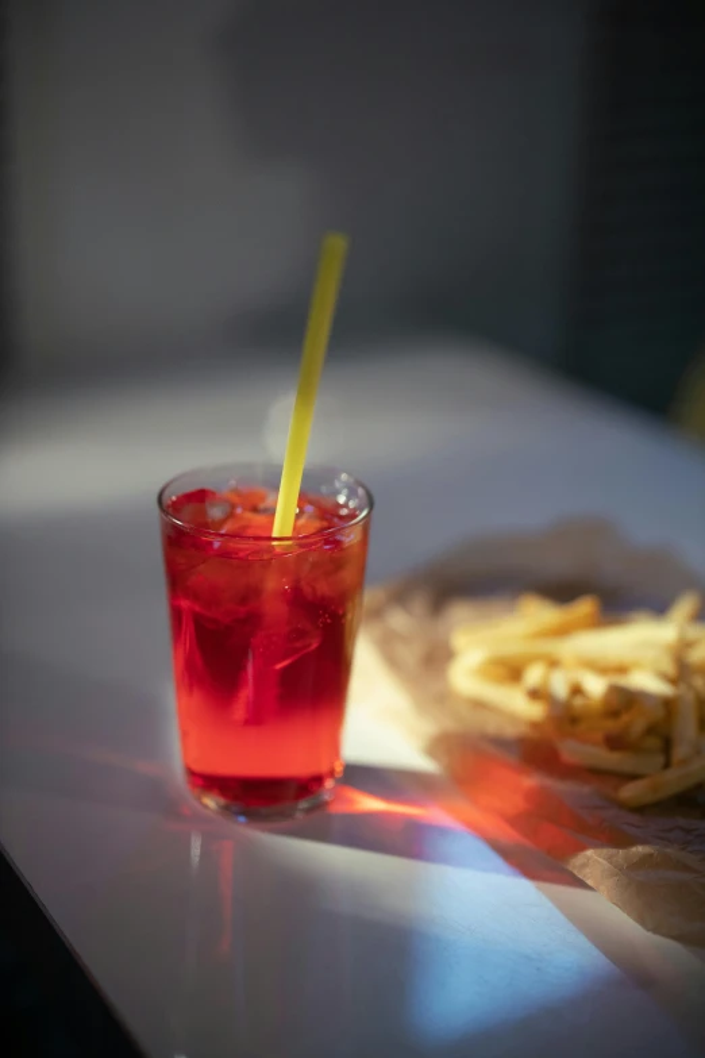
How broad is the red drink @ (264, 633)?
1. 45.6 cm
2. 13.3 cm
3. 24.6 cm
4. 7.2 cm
4.
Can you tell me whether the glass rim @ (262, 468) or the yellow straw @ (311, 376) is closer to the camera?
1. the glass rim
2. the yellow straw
2.
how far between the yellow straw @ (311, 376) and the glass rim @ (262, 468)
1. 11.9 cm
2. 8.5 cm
1.
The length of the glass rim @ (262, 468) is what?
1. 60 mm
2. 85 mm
2.
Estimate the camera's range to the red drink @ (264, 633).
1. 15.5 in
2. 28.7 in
2.
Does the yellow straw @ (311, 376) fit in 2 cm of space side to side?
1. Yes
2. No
1.
